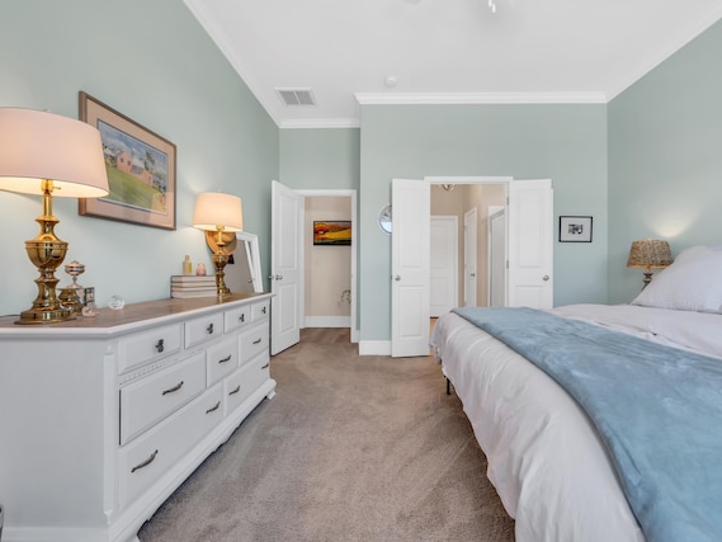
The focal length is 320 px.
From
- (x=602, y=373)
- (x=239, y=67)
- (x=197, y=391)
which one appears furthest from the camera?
(x=239, y=67)

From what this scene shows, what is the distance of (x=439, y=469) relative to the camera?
159 cm

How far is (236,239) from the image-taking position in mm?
3095

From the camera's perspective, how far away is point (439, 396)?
8.05 ft

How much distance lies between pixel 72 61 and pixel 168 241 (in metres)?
1.01

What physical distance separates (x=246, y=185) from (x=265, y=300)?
1596mm

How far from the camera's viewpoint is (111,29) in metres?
1.76

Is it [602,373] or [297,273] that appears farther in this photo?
[297,273]

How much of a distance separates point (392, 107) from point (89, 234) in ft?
10.5

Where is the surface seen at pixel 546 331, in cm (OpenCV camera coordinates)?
(85, 28, 140)

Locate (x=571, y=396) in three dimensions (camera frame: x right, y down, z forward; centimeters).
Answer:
(58, 35, 85)

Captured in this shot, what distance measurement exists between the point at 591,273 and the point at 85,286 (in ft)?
14.6

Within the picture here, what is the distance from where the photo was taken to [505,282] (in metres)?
3.62

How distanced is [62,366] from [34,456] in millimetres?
317

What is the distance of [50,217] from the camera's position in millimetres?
1226

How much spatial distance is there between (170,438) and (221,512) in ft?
1.24

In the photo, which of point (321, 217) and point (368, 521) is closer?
point (368, 521)

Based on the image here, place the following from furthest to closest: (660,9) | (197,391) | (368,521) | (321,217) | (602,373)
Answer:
1. (321,217)
2. (660,9)
3. (197,391)
4. (368,521)
5. (602,373)

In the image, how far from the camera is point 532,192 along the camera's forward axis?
350 cm

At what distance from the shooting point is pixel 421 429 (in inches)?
77.5

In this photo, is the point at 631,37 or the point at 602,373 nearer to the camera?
the point at 602,373

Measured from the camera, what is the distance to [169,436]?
140cm

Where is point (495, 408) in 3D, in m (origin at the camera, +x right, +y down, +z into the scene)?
(0.46, 0.47, 1.06)
